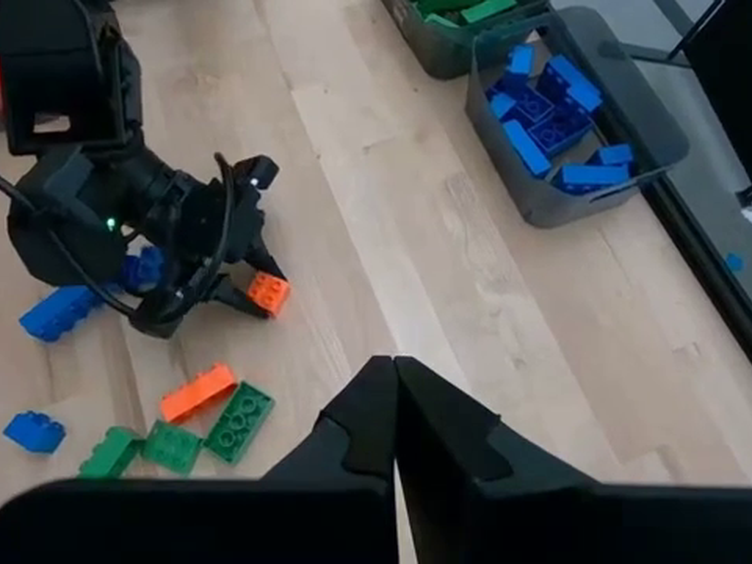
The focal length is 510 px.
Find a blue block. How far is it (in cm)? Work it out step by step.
Position in the image: (35, 430)
Edges: (12, 419), (58, 445)
Apparent span = √((58 − 12)² + (445 − 419)²) = 53 px
Real span ≈ 4.3 cm
Depth = focal length × real span ÷ apparent span = 510 × 4.3 ÷ 53 = 41.4 cm
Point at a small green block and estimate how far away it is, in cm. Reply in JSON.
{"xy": [115, 453], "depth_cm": 41.1}
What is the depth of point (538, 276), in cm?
49.4
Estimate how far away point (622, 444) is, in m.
0.44
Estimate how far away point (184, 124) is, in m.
0.56
